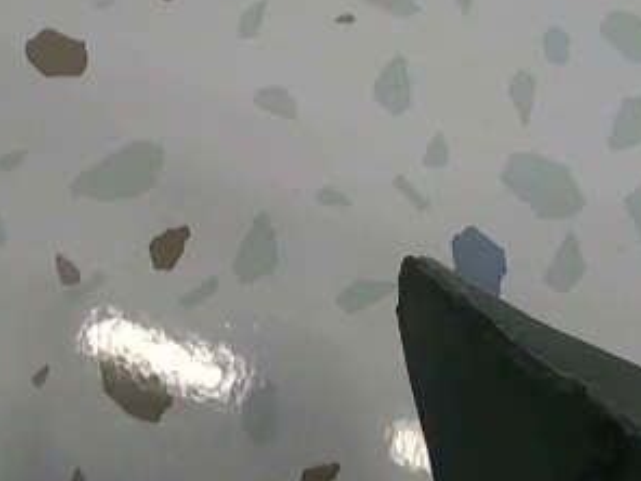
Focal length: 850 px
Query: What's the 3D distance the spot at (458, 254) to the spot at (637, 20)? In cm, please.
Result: They're about 8.3 centimeters apart.
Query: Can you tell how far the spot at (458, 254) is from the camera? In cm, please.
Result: Maybe 20.9 centimeters.
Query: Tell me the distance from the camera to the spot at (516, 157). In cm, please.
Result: Estimated at 21.8 centimeters.
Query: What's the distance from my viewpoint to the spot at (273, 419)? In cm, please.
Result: The depth is 19.5 centimeters.
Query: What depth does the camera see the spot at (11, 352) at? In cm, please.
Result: The depth is 19.7 centimeters.
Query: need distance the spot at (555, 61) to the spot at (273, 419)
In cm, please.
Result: roughly 11.7 centimeters
